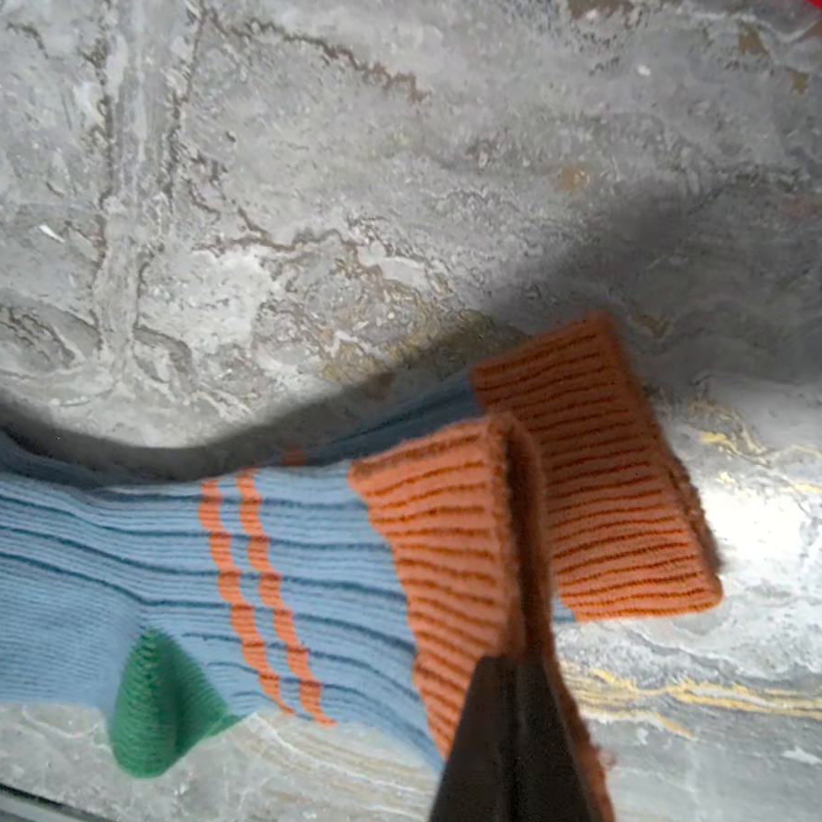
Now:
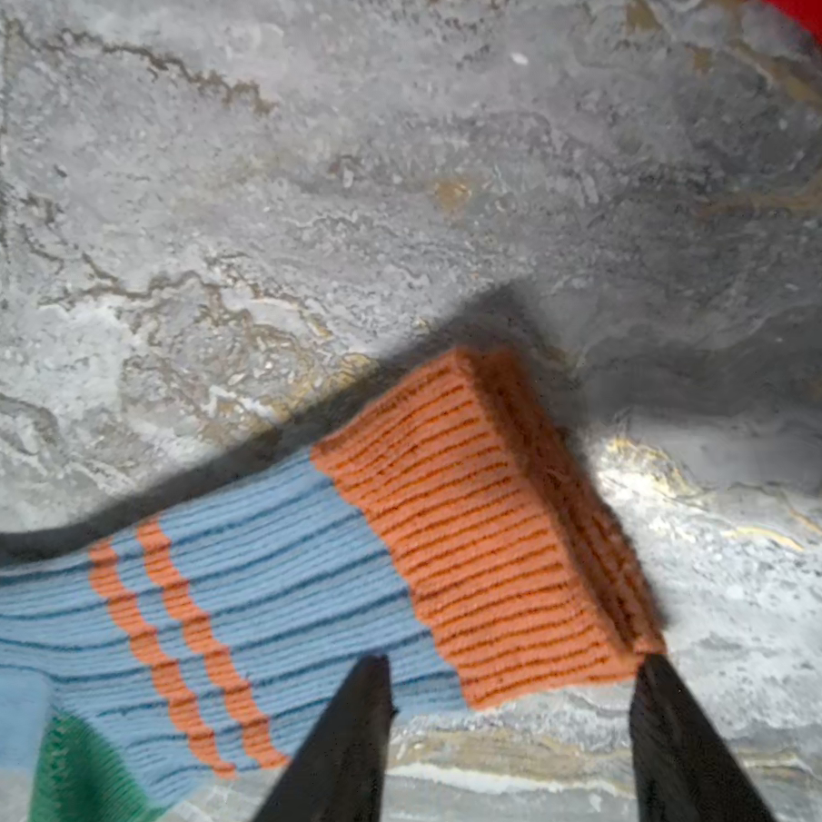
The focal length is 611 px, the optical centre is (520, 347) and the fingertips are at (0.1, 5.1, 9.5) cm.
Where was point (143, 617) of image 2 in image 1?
[234, 555]
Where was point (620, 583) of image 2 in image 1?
[690, 528]
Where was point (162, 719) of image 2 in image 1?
[235, 650]
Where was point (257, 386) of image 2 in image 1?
[378, 333]
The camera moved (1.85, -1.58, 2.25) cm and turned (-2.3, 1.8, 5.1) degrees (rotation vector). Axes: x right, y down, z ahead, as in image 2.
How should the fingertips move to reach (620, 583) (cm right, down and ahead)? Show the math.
In image 1: (690, 528)
Lens distortion: small
With the camera's turn undone = (690, 528) rotated by (2.3, -1.8, -5.1) degrees = (682, 486)
Shift in y = 486 - 583 = -97 px
Pixels from centre = 486 - 347 = 139 px
Depth = (focal length · move down - pixels from centre · move ahead) / shift = (611 · (-1.58) - 139 · 2.25) / (-97) = (-965.38 - 312.75) / (-97) = -1278.13 / (-97) = 13.2 cm
Right of the camera ≈ 2.2 cm
Down from the camera ≈ 4.8 cm
Offset = (right, down, depth) - fingertips = (2.2, 4.8, 13.2) - (0.1, 5.1, 9.5) = (2.1, -0.3, 3.7) cm
Between the fingers? no
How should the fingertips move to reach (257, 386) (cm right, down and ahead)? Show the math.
In image 1: (378, 333)
Lens distortion: small
With the camera's turn undone = (378, 333) rotated by (2.3, -1.8, -5.1) degrees = (356, 322)
Shift in x = 356 - 257 = 99 px
Pixels from centre = 356 - 520 = -164 px
Depth = (focal length · move right - pixels from centre · move ahead) / shift = (611 · 1.85 - (-164) · 2.25) / 99 = (1130.35 - (-369)) / 99 = 1499.35 / 99 = 15.1 cm
Right of the camera = (x - centre x) · depth / focal length = (257 - 520) · 15.1 / 611 = -6.5 cm
Down from the camera = (y - centre y) · depth / focal length = (386 - 347) · 15.1 / 611 = 1.0 cm
Offset = (right, down, depth) - fingertips = (-6.5, 1.0, 15.1) - (0.1, 5.1, 9.5) = (-6.6, -4.1, 5.6) cm
Between the fingers? no
